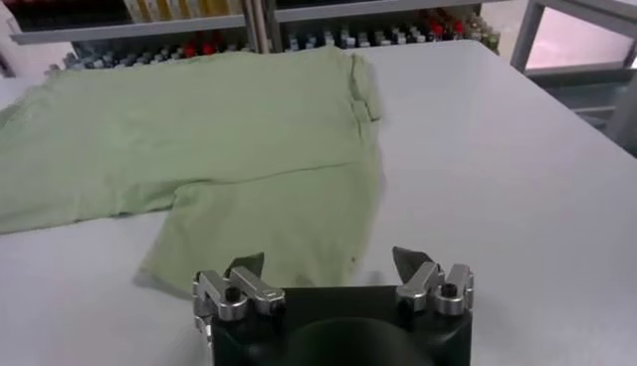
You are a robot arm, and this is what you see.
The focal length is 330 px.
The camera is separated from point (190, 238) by 28 cm.
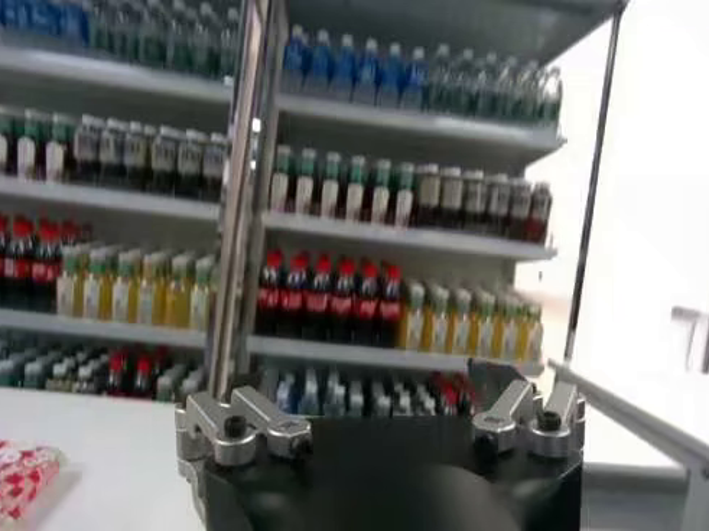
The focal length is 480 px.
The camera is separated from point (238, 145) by 121 cm.
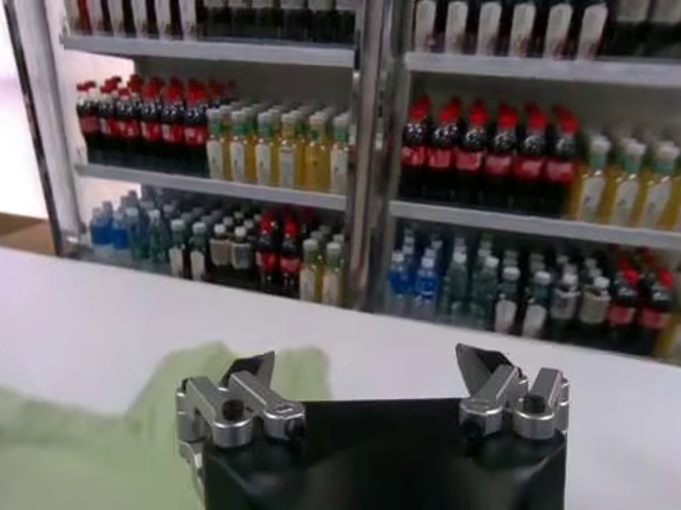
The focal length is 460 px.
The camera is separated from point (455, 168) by 115 cm.
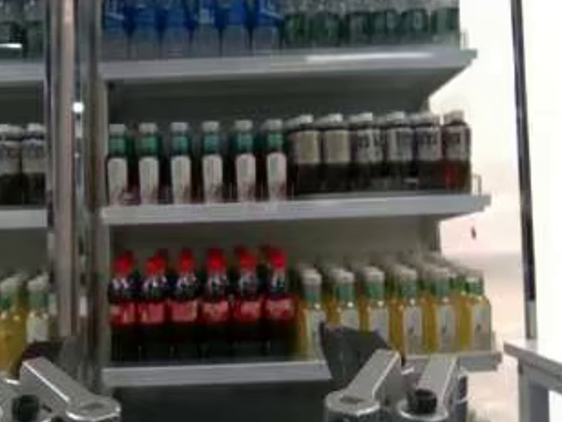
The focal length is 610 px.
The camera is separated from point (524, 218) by 135 cm.
